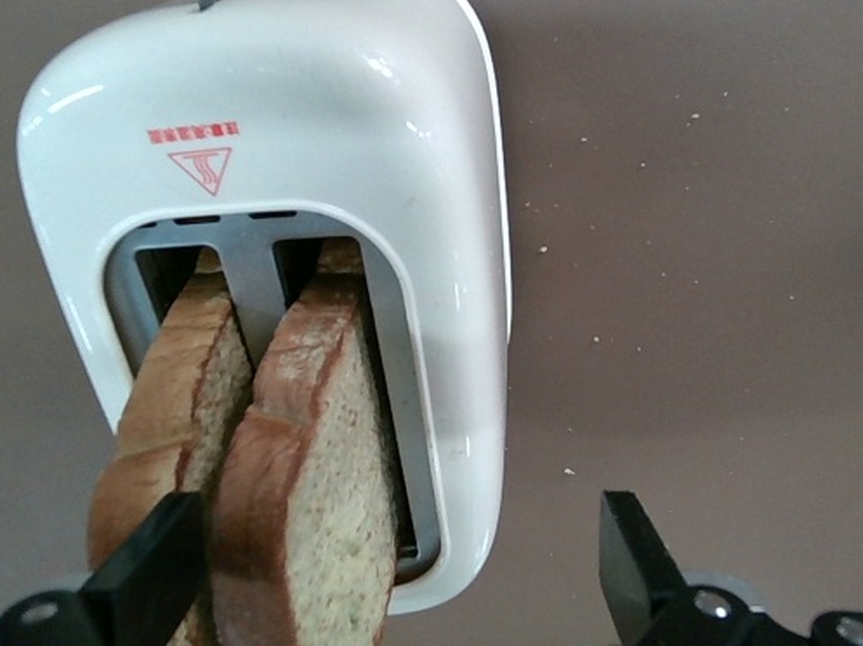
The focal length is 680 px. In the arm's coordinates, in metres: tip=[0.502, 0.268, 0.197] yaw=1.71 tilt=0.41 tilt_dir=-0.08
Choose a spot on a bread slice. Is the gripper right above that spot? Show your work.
Bread slice: at (304, 547)
Spot straight below the gripper: (424, 393)
Offset right in the image ≈ -0.022 m
Offset up in the image ≈ -0.004 m
Image right, in the arm's axes = (cos(yaw), sin(yaw)) = (cos(1.71), sin(1.71)) = (-0.139, 0.990)
Image up, in the arm's axes = (-sin(yaw), cos(yaw)) = (-0.990, -0.139)
Move = offset right × image right + offset up × image up = -0.022 × (-0.139, 0.990) + (-0.004) × (-0.990, -0.139) = (0.007, -0.021) m
Goal = tip + move = (0.502, 0.268) + (0.007, -0.021) = (0.509, 0.247) m
Length of the move = √(0.007² + (-0.021)²) = 0.022 m
Lined up (within 0.02 m)? 0.022 ≥ 0.02, so no
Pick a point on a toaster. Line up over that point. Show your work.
Toaster: at (304, 103)
Spot straight below the gripper: (424, 393)
Offset right in the image ≈ -0.026 m
Offset up in the image ≈ 0.086 m
Image right, in the arm's axes = (cos(yaw), sin(yaw)) = (cos(1.71), sin(1.71)) = (-0.139, 0.990)
Image up, in the arm's axes = (-sin(yaw), cos(yaw)) = (-0.990, -0.139)
Move = offset right × image right + offset up × image up = -0.026 × (-0.139, 0.990) + 0.086 × (-0.990, -0.139) = (-0.082, -0.038) m
Goal = tip + move = (0.502, 0.268) + (-0.082, -0.038) = (0.420, 0.230) m
Length of the move = √((-0.082)² + (-0.038)²) = 0.090 m
Already lined up (within 0.02 m)? 0.090 ≥ 0.02, so no
